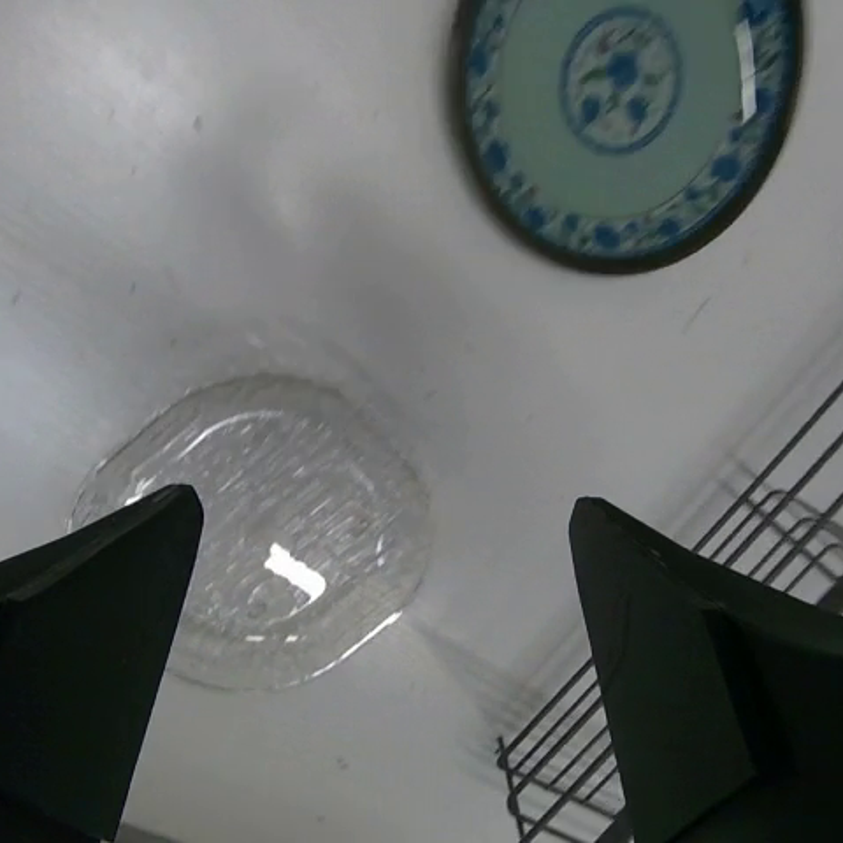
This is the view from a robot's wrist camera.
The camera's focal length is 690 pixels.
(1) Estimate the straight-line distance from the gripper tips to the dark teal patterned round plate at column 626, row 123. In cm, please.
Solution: 21.5 cm.
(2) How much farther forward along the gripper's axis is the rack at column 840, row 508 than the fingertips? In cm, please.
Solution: 13.3 cm.
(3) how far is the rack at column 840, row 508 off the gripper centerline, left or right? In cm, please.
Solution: 25.2 cm right.
